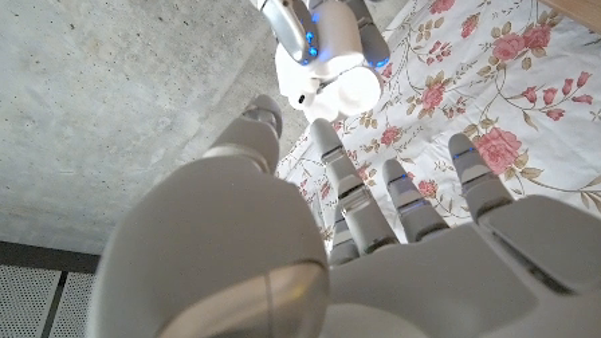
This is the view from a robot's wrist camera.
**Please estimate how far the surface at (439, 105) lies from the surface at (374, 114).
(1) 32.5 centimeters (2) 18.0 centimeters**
(2)

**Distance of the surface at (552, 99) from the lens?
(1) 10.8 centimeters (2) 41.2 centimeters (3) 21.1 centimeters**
(2)

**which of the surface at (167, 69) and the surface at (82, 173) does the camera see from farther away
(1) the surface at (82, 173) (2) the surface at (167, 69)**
(1)

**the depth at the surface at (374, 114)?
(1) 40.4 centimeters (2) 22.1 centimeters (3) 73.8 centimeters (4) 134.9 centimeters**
(3)

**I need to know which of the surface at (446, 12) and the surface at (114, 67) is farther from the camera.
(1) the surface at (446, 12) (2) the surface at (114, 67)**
(2)

